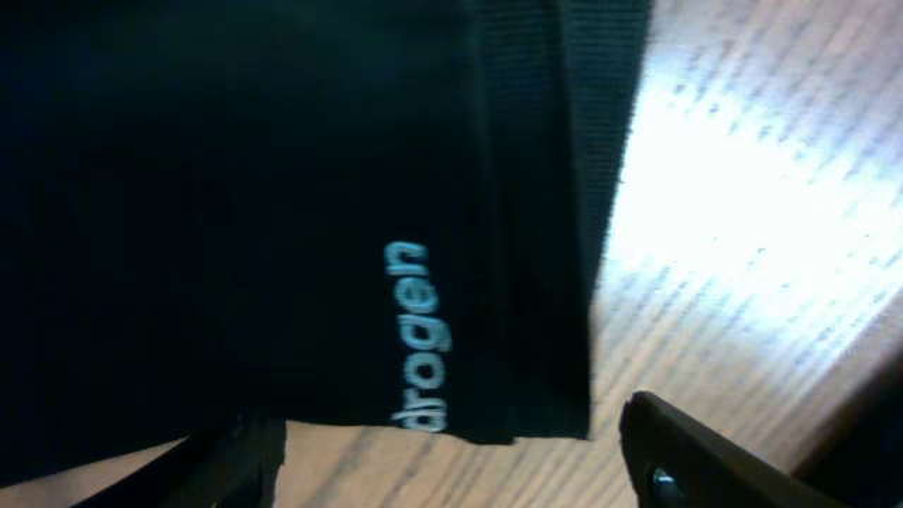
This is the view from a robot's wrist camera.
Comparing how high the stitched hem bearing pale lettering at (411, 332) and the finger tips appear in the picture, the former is higher.
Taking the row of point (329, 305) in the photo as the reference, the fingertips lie below it.
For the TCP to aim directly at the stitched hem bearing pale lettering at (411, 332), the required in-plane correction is 0 in to the left and 1 in up.
